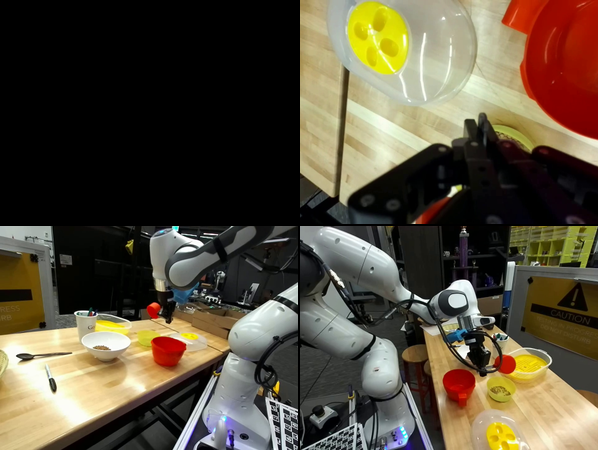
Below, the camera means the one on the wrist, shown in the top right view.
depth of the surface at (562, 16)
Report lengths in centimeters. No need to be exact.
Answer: 23 cm
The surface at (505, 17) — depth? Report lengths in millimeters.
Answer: 204 mm
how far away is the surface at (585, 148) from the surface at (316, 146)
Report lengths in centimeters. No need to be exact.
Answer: 53 cm
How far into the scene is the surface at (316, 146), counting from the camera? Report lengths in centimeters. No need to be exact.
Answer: 52 cm
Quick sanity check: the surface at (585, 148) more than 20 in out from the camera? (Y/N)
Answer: N
